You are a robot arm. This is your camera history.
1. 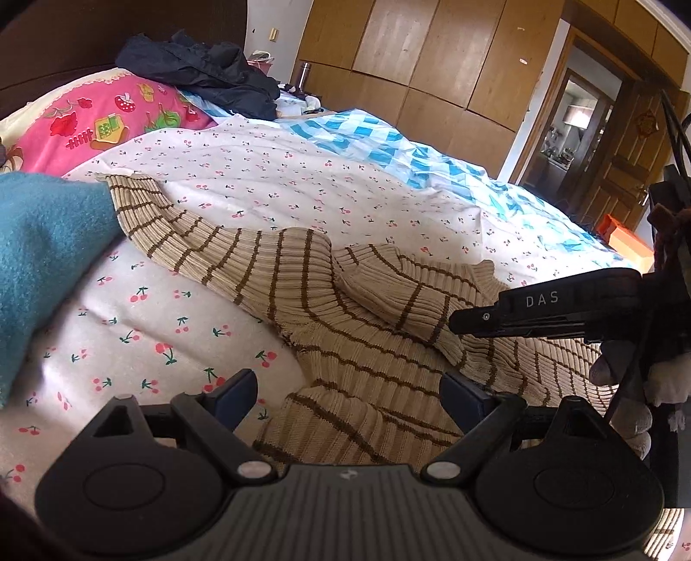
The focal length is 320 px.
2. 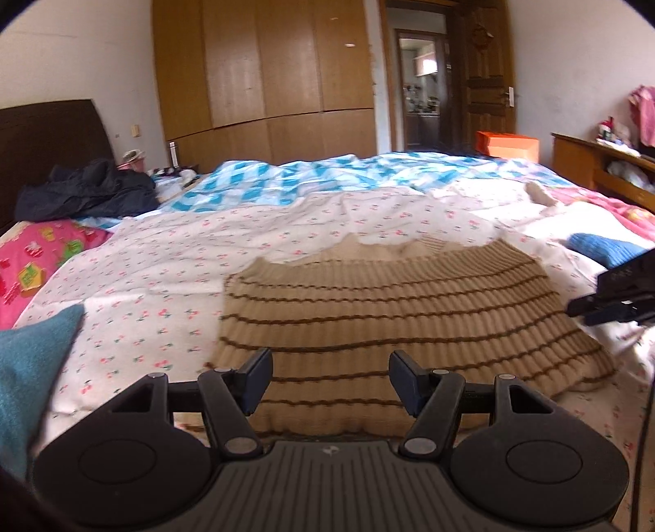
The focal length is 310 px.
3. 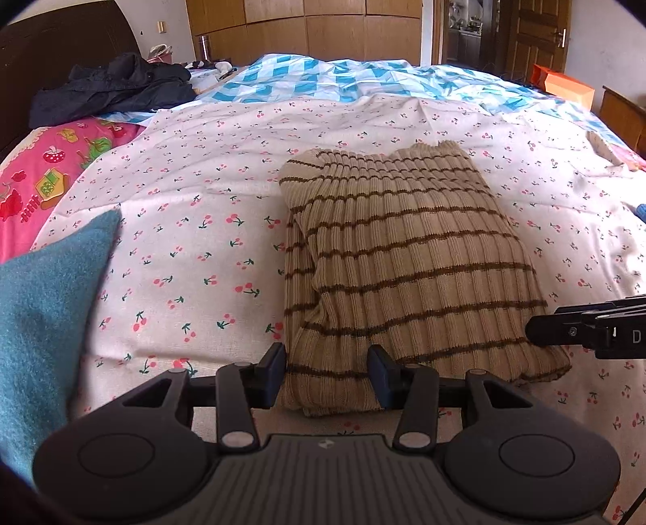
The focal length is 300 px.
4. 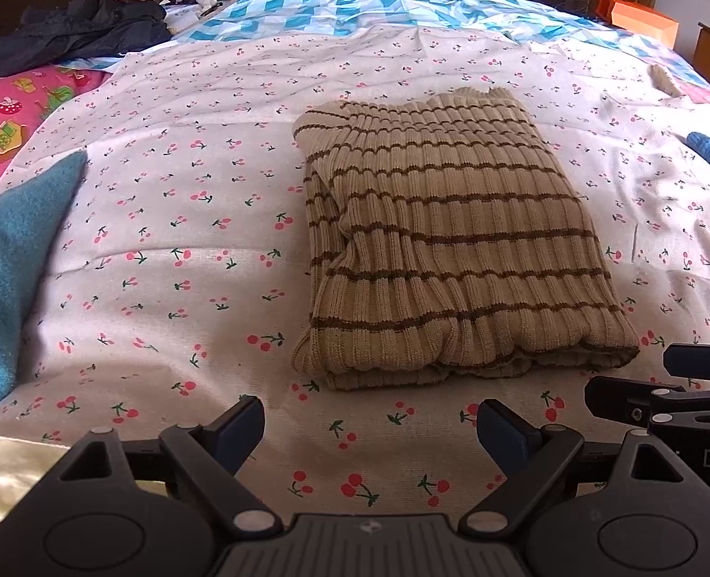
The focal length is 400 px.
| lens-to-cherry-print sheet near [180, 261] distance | 24.7 centimeters |
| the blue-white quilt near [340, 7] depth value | 77.1 centimeters |
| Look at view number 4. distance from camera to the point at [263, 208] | 28.5 centimeters |
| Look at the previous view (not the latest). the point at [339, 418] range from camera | 15.7 centimeters |
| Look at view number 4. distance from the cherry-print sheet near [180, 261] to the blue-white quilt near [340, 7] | 84.1 centimeters |
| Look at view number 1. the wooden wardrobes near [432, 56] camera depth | 164.3 centimeters |
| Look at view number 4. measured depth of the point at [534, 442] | 9.1 centimeters |
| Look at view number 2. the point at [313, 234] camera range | 47.6 centimeters |
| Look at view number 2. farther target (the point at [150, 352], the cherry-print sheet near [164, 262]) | the cherry-print sheet near [164, 262] |
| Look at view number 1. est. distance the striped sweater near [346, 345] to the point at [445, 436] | 9.1 centimeters |
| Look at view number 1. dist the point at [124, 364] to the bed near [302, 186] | 35.0 centimeters |
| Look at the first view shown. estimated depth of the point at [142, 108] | 41.8 centimeters |
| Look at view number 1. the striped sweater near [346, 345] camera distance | 22.4 centimeters |
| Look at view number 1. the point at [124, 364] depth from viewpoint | 15.5 centimeters |
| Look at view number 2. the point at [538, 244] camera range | 35.6 centimeters |
